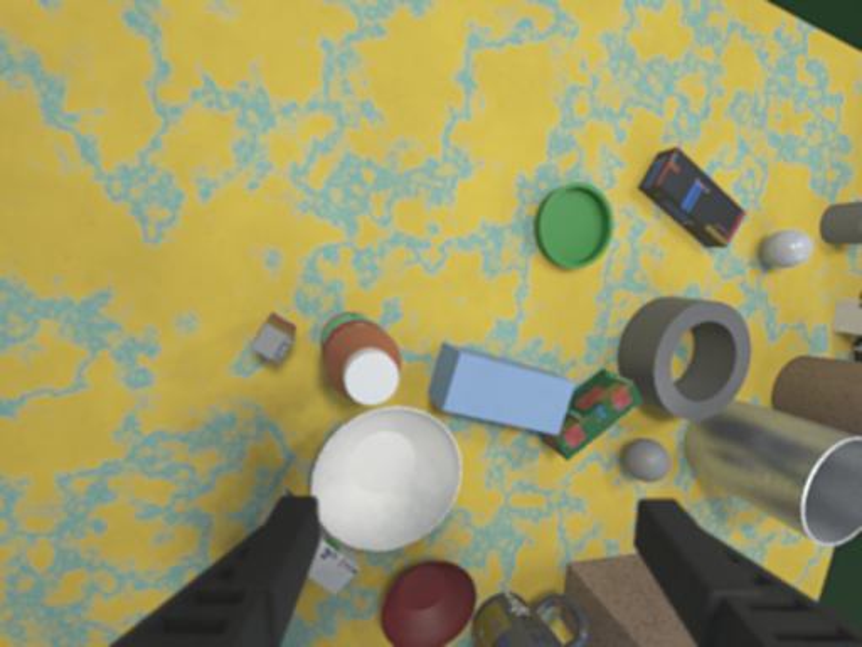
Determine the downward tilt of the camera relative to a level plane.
approximately 72 degrees
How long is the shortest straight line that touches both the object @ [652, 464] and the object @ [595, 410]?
approximately 0.054m
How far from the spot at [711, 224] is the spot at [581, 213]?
approximately 0.128m
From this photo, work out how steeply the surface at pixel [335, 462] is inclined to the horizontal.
approximately 36 degrees
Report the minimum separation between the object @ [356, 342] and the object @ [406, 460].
approximately 0.025m
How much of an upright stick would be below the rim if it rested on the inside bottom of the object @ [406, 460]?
approximately 0.031m
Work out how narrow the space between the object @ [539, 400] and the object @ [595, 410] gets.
approximately 0.005m
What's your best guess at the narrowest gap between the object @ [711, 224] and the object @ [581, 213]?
approximately 0.042m
